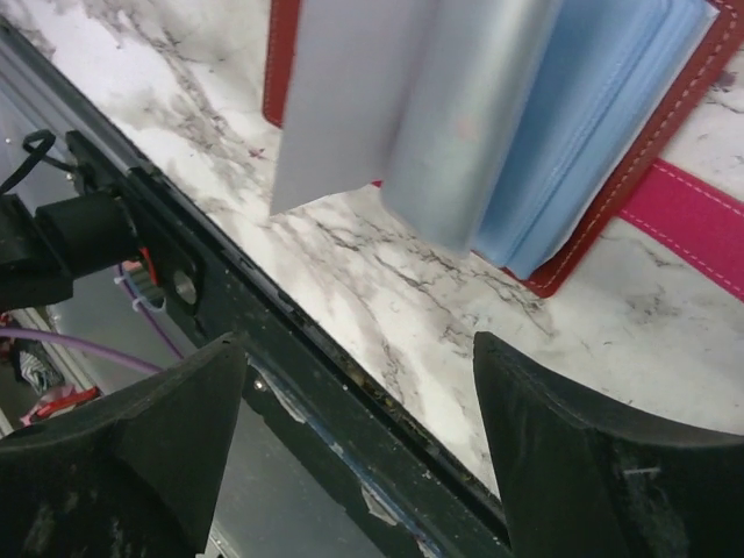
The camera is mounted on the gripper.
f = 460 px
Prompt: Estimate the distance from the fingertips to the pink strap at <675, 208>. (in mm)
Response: 106 millimetres

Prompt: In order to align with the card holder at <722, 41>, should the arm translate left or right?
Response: Right

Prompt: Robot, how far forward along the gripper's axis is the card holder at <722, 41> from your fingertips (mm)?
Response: 39 millimetres

